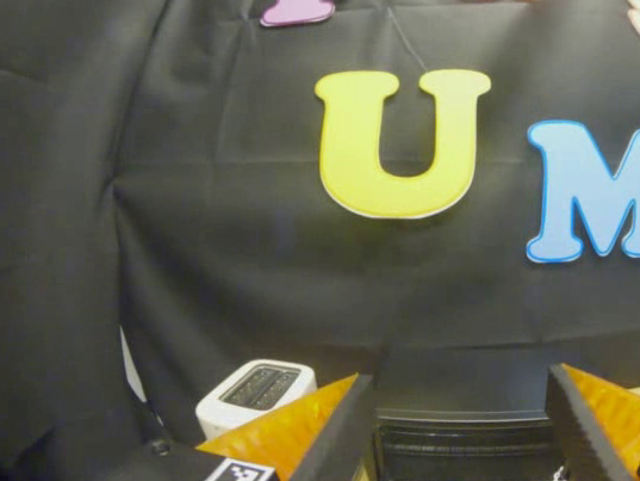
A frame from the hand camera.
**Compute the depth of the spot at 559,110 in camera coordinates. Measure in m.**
Roughly 0.601 m from the viewpoint.

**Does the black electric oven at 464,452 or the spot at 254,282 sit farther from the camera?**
My answer is the spot at 254,282.

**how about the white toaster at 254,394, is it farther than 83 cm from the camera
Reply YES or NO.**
NO.

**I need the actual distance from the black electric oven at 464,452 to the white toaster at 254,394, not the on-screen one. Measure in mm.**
approx 335 mm

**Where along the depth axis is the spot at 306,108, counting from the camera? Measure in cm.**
Depth: 75.2 cm.

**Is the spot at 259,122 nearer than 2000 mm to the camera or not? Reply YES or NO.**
YES.

